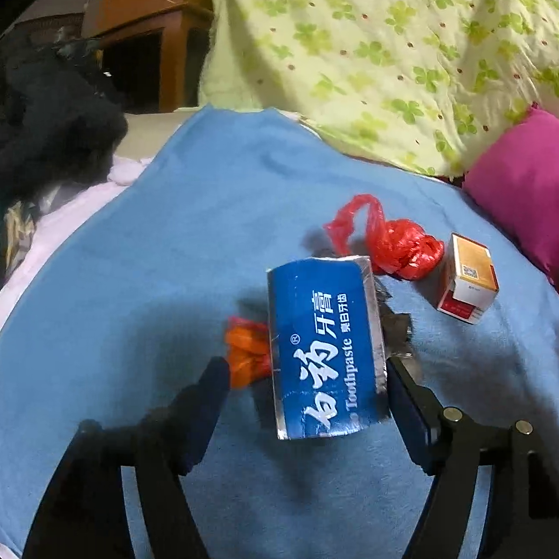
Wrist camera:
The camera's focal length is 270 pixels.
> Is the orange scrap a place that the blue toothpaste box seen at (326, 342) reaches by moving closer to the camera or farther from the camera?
Farther.
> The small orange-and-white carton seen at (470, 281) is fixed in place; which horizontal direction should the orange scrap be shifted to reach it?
Right.
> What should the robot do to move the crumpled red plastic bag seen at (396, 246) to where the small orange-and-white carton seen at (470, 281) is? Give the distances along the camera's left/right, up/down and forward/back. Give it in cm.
Right: 5.7cm, down: 3.3cm and back: 4.0cm.
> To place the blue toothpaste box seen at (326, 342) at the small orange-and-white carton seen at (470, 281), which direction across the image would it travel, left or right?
Right.
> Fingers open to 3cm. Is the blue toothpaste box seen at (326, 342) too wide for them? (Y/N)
Y.
